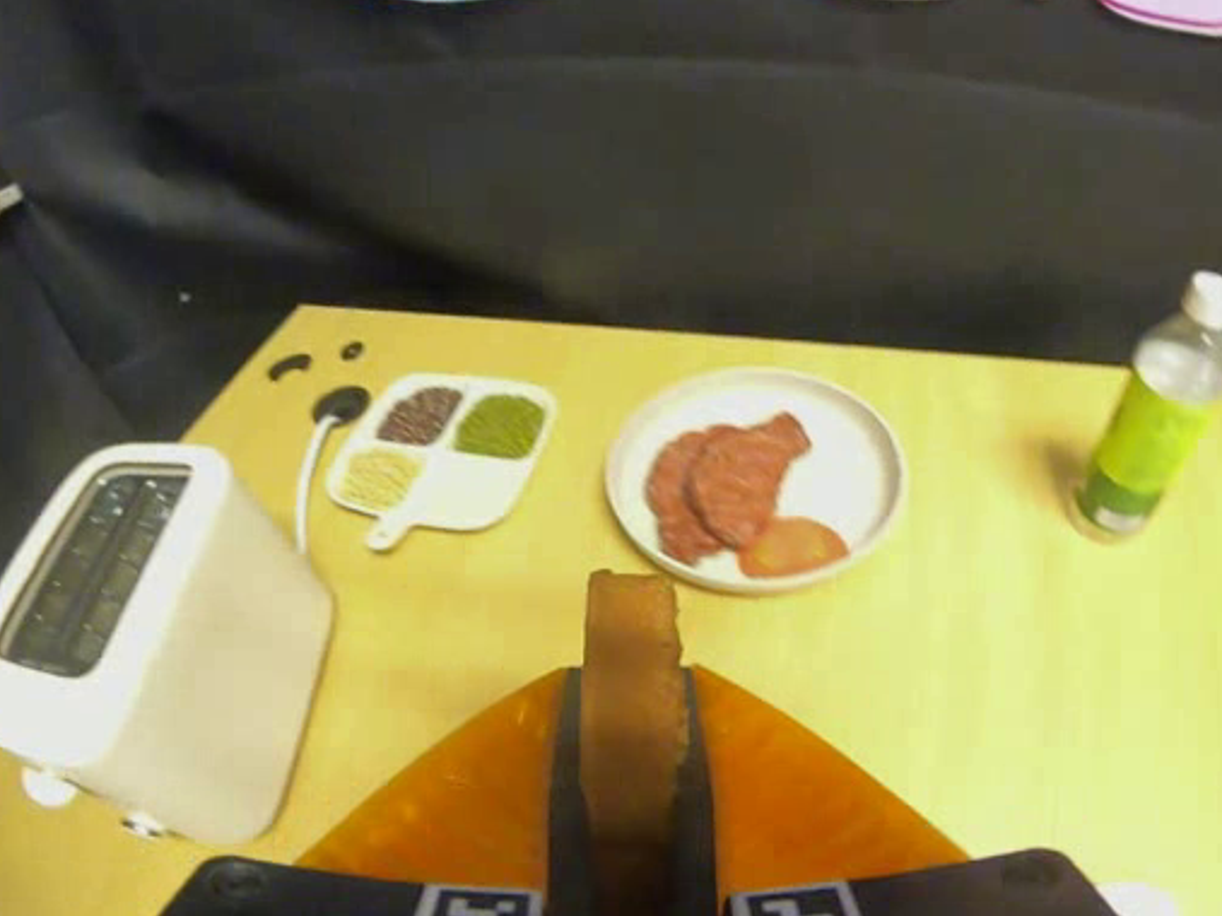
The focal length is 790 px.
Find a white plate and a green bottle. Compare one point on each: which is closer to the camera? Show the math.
White plate: pixel (849, 478), depth ~ 54.2 cm
Green bottle: pixel (1182, 357), depth ~ 37.7 cm
Comparison: 37.7 < 54.2
Closer: green bottle
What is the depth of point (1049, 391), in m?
0.595
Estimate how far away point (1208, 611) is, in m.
0.409
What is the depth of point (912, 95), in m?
0.536
